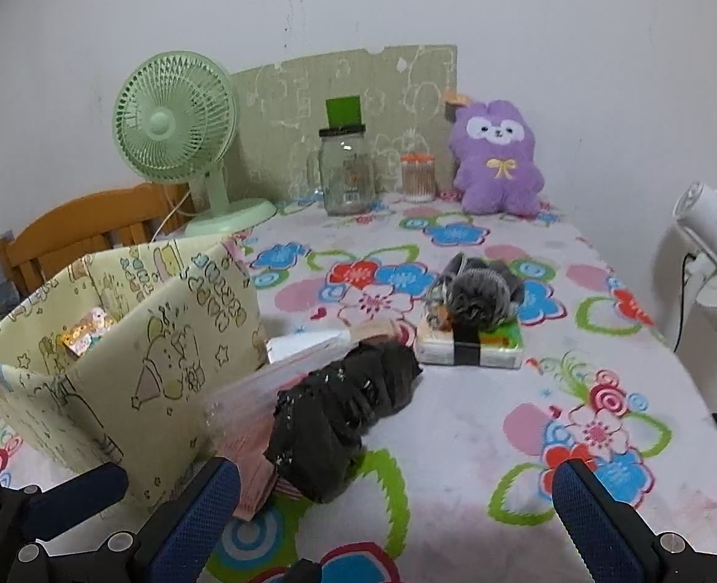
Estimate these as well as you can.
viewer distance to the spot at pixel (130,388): 15.0 centimeters
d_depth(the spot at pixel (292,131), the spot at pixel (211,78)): 22.2 centimeters
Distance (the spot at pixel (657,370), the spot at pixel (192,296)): 31.2 centimeters
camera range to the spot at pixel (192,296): 19.6 centimeters
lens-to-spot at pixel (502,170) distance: 50.4 centimeters
